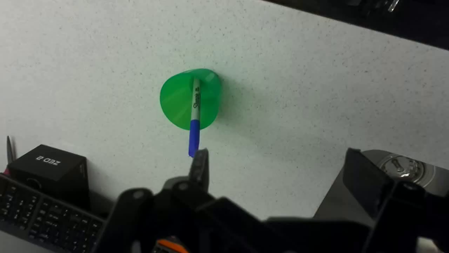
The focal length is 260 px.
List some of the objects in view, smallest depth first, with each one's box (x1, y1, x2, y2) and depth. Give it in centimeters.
green plastic cup: [160, 69, 221, 130], 33.1 cm
black ZED 2 box: [8, 144, 90, 210], 47.7 cm
black keyboard: [0, 174, 105, 253], 49.5 cm
scissors: [4, 136, 15, 175], 56.0 cm

